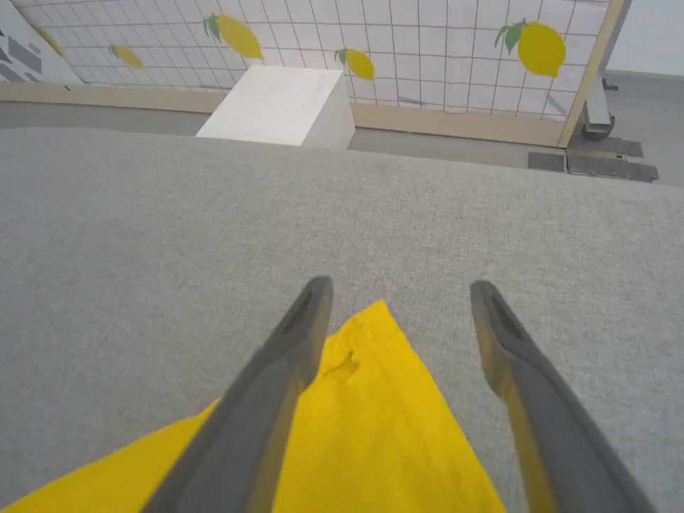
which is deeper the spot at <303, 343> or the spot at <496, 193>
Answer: spot at <496, 193>
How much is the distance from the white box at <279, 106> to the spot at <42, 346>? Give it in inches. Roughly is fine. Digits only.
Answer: 23
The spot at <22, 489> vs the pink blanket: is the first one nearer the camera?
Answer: Not in frame.
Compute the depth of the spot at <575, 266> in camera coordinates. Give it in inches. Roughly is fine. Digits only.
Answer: 7
